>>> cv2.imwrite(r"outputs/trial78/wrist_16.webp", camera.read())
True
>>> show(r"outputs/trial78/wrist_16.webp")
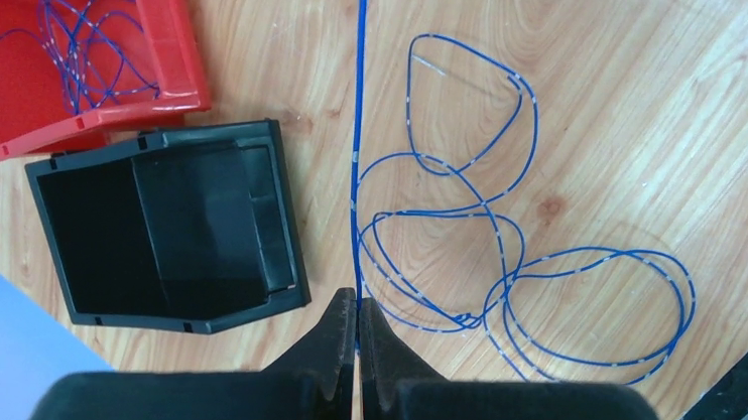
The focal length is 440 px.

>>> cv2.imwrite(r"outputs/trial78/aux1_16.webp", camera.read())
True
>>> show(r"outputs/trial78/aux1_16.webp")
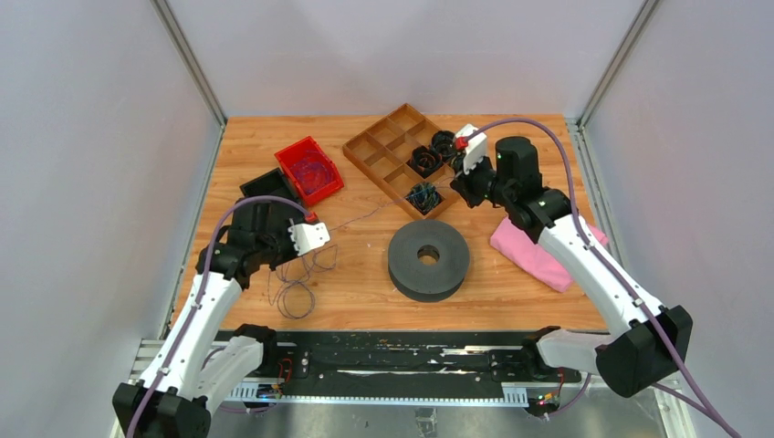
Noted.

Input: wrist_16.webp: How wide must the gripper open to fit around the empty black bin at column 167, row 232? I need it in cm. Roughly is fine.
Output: 12 centimeters
